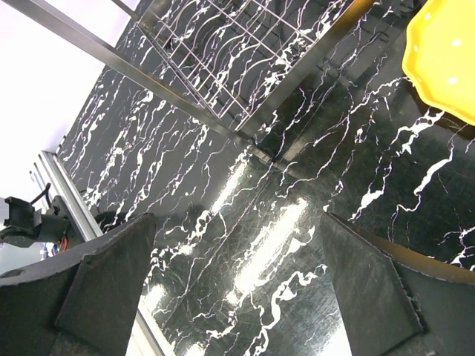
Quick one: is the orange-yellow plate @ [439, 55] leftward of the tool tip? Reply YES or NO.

NO.

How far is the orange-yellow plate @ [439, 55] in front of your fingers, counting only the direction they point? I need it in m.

0.23

